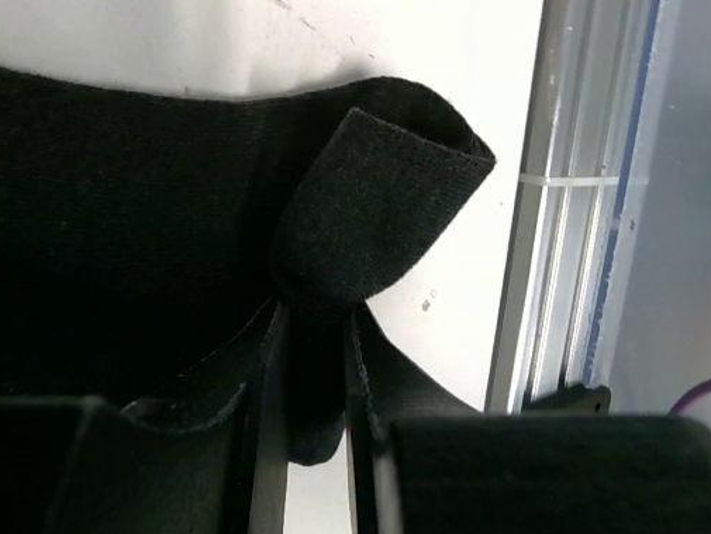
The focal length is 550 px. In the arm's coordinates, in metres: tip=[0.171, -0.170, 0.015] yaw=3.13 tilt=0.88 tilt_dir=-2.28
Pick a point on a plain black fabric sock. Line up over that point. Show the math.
Plain black fabric sock: at (93, 236)
Where the gripper would land: (298, 294)
Error right in the picture ≈ -0.054 m
Error up in the picture ≈ 0.025 m
Picture right, in the arm's axes = (cos(yaw), sin(yaw)) = (cos(3.13), sin(3.13)) = (-1.000, 0.012)
Picture up, in the arm's axes = (-sin(yaw), cos(yaw)) = (-0.012, -1.000)
Move = error right · picture right + error up · picture up = -0.054 · (-1.000, 0.012) + 0.025 · (-0.012, -1.000) = (0.054, -0.026) m
Target = tip + move = (0.171, -0.170) + (0.054, -0.026) = (0.225, -0.196) m
Distance to move = √(0.054² + (-0.026)²) = 0.060 m
Lined up to begin with (within 0.02 m)? 0.060 ≥ 0.02, so no
